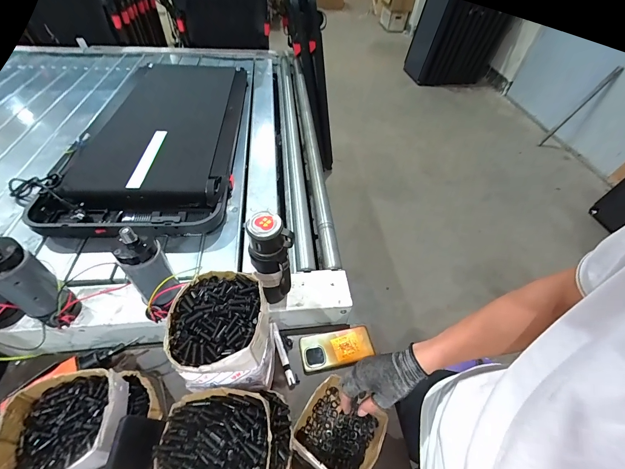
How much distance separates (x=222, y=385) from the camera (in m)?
0.483

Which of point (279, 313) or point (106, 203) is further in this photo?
point (106, 203)

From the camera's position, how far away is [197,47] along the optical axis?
1616mm

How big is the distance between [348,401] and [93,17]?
198.8 cm

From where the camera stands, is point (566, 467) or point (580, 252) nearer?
point (566, 467)

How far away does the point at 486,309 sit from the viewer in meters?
0.441

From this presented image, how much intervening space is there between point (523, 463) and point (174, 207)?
34.09 inches

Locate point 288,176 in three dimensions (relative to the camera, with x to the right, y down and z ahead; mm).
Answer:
(-84, -205, 1030)

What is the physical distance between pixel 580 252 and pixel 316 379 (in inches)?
97.76

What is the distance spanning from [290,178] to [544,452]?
35.19 inches

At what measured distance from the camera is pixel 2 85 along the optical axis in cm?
125.9

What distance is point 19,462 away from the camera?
0.445 m

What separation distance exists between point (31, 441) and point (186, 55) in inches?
66.21

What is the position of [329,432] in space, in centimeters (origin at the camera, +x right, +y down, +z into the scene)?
(3.3, 38.5, 56.9)

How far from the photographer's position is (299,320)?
2.344 ft

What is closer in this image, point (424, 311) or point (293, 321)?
point (293, 321)

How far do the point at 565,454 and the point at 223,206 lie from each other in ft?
2.533

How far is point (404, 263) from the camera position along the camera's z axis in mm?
2242

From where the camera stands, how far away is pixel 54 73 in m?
1.339

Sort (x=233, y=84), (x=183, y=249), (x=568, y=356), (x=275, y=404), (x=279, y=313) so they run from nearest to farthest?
(x=568, y=356), (x=275, y=404), (x=279, y=313), (x=183, y=249), (x=233, y=84)

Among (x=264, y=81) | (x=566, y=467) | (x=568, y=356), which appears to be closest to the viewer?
(x=566, y=467)

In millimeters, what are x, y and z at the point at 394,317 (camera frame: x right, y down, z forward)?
(423, 431, 1519)

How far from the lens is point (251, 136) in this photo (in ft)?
3.725
